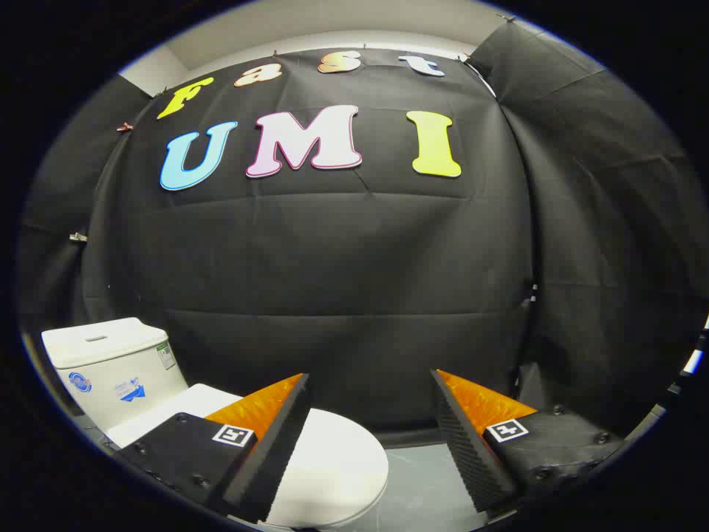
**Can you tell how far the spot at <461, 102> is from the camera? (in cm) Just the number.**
68.3

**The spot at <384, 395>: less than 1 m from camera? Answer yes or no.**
yes

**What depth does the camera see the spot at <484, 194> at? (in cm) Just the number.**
67.2

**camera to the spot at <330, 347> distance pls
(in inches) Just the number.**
25.6

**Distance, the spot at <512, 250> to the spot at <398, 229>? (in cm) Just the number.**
39.1

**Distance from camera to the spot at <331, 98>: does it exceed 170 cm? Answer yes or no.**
no

